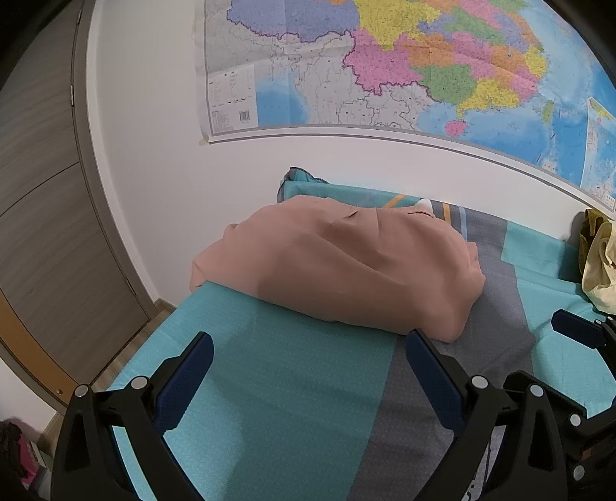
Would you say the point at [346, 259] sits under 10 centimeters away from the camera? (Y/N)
N
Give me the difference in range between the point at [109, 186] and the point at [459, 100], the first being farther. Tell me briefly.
50.0 centimeters.
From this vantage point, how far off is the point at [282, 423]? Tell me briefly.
Around 14.5 centimeters.
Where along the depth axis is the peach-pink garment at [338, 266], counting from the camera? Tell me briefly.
It's 22.3 centimeters away.
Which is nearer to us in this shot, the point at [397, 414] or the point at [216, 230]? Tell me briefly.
The point at [397, 414] is closer.
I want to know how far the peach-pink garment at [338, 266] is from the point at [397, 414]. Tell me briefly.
Roughly 14.1 centimeters.
